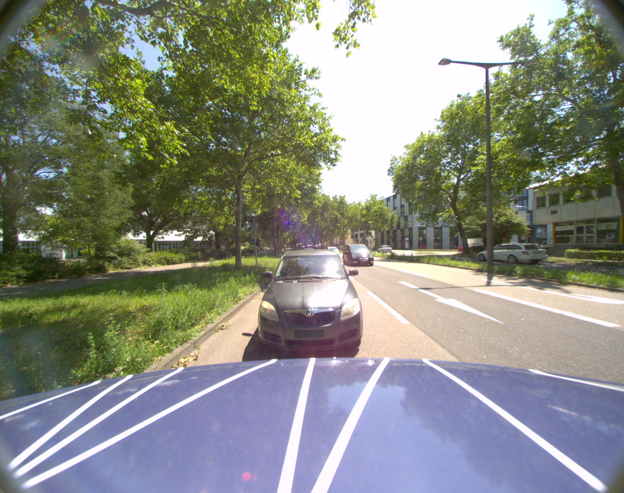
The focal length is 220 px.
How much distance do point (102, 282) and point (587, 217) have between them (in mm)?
40788

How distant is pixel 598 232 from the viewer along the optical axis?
22.6 meters

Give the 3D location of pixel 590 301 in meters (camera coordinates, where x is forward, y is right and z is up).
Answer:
(5.97, 7.57, -1.44)

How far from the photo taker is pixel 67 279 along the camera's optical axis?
1078 cm

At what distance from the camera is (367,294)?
740cm

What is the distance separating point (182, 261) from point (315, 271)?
1934 centimetres

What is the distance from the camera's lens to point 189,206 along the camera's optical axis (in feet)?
74.6

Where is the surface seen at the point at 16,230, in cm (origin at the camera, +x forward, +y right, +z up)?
(1197, -1618, 103)

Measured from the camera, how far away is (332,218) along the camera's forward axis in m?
60.6

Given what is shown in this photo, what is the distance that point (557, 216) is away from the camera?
25.7 m

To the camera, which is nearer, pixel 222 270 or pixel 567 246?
pixel 222 270

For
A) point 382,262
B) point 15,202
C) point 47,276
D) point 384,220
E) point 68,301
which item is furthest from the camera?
point 384,220

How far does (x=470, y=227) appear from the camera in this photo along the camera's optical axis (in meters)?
37.2

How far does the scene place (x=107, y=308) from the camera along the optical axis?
5444mm

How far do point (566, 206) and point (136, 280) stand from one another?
40005mm

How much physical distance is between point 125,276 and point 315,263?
43.4 ft

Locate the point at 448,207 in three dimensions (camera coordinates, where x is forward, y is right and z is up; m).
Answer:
(30.95, 19.09, 5.80)

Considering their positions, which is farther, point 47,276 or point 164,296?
point 47,276

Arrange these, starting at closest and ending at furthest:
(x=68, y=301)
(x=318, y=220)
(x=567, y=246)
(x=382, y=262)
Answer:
(x=68, y=301) < (x=382, y=262) < (x=567, y=246) < (x=318, y=220)

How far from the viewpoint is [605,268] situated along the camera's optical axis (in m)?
12.8

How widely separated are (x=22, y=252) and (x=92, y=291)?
32.7ft

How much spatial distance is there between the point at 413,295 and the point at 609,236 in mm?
30409

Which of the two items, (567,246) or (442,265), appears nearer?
(442,265)
